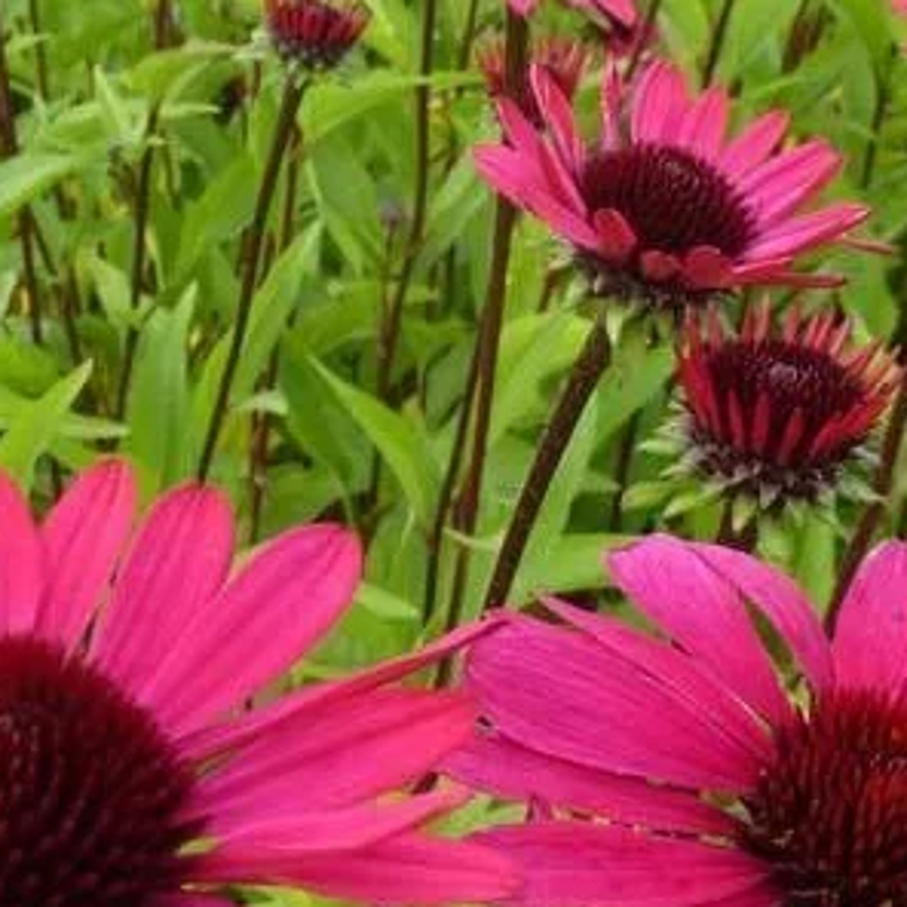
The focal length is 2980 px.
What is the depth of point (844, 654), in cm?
34.6
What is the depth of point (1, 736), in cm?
28.6
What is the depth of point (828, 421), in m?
0.436
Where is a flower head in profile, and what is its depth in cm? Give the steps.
Position in the image: (669, 188)
Edges: (479, 148), (850, 231)
Apparent span = √((850 − 479)² + (231 − 148)²) = 380 px
Physical span ≈ 5.9 cm
Depth = focal length × physical span / apparent span = 2980 × 5.9 / 380 = 46.3 cm
